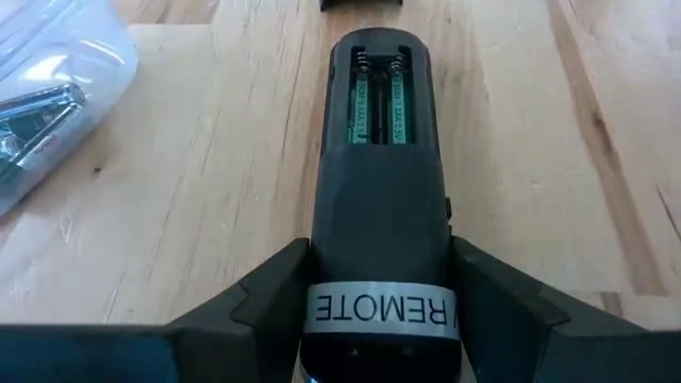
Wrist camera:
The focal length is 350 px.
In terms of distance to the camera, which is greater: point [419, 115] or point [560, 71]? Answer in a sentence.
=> Point [560, 71] sits farther back.
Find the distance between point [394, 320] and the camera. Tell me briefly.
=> Looks like 8 centimetres.
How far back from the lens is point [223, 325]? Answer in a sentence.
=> It's 6 centimetres away.
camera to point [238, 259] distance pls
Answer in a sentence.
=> Point [238, 259] sits about 12 centimetres away.
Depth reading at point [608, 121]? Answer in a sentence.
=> It's roughly 14 centimetres from the lens.
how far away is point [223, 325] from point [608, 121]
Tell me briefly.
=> Best guess: 16 centimetres.
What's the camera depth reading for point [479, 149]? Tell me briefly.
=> 13 centimetres from the camera.
